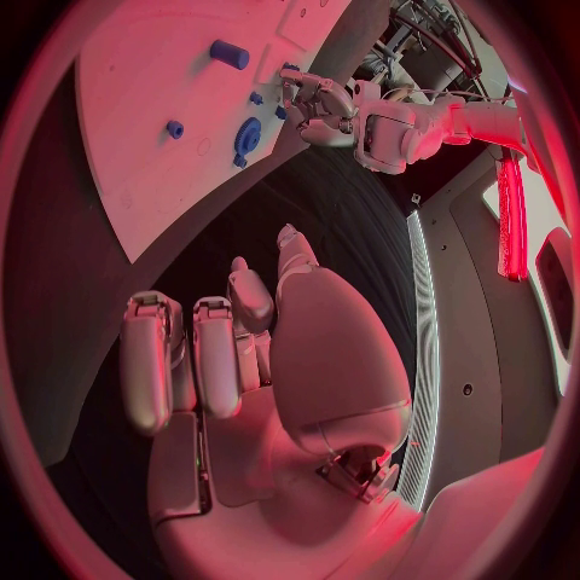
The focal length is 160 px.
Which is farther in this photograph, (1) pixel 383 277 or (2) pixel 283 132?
(1) pixel 383 277

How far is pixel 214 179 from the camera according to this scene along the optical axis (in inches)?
9.69

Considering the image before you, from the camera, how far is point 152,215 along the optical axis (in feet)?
0.525

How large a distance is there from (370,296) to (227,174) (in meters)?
1.033

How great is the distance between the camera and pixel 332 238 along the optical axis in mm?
965

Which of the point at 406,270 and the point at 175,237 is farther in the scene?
the point at 406,270

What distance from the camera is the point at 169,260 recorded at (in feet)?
0.890

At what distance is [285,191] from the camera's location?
834 millimetres

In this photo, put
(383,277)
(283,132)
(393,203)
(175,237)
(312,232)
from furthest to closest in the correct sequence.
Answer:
1. (393,203)
2. (383,277)
3. (312,232)
4. (283,132)
5. (175,237)

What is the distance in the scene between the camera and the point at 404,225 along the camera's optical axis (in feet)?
7.766

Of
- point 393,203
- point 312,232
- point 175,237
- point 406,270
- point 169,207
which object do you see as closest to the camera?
point 169,207

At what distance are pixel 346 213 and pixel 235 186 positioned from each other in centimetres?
107.1

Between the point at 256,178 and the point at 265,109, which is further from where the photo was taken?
the point at 256,178

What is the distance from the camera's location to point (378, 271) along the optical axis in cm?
119.3

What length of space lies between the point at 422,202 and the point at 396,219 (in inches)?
43.28

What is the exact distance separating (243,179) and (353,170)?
6.285 feet

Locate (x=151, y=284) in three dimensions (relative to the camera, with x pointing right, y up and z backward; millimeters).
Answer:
(-251, 8, -246)

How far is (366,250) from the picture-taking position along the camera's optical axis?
1178mm

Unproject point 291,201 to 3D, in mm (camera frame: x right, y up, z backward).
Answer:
(35, 391, -845)

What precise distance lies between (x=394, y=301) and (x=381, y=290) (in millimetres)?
221

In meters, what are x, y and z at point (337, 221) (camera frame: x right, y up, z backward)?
(0.365, 0.382, -1.068)

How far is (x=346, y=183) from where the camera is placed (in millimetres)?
1423

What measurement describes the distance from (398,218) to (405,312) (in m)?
1.645
